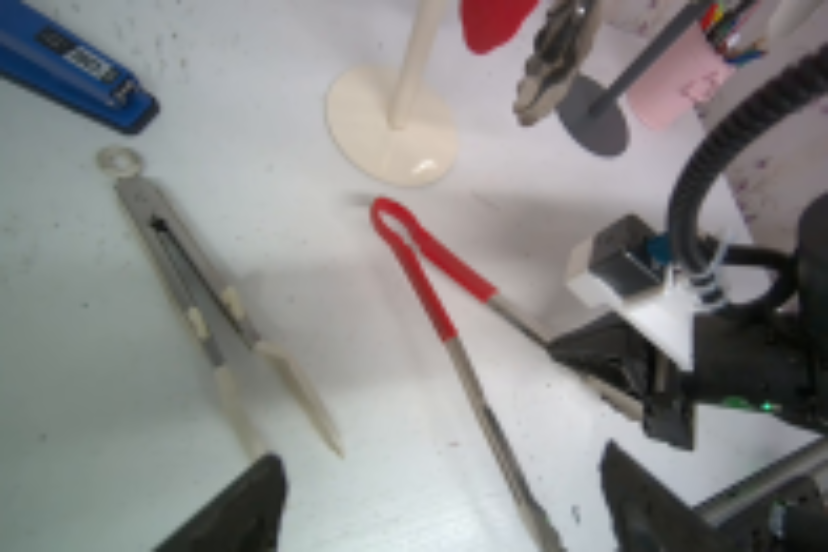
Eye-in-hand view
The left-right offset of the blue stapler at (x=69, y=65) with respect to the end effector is 24.6cm to the left.
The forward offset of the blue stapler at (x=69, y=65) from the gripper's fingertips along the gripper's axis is 18.7cm.
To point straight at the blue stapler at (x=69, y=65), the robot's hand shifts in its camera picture up.
